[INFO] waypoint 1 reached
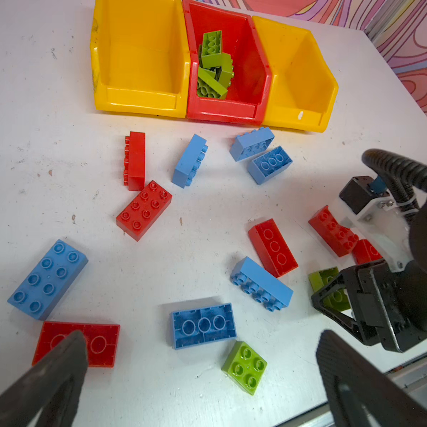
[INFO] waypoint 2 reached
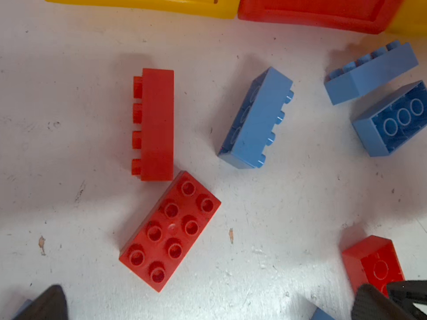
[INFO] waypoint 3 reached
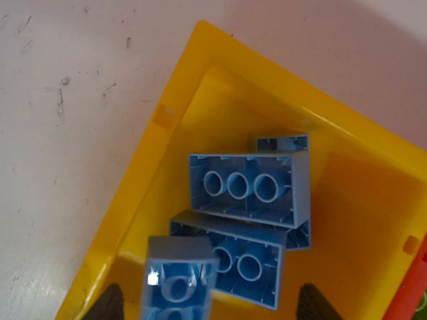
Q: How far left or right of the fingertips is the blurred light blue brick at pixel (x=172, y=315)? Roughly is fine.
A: 14 millimeters to the left
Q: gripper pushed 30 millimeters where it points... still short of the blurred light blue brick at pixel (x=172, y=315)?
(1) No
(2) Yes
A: (1)
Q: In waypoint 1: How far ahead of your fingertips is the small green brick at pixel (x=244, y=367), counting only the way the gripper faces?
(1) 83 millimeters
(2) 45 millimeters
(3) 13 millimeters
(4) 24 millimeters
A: (1)
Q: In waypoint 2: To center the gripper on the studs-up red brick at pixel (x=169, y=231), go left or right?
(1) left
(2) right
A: (1)
